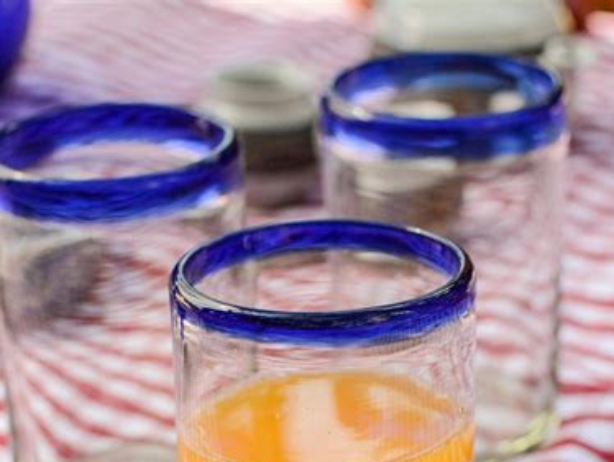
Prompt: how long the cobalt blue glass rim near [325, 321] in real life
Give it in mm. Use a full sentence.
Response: The longest side of the cobalt blue glass rim near [325, 321] is approximately 82 millimeters.

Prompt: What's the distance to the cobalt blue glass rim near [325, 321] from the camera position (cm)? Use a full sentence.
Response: In camera coordinates, the cobalt blue glass rim near [325, 321] has a depth of 65.0 centimeters.

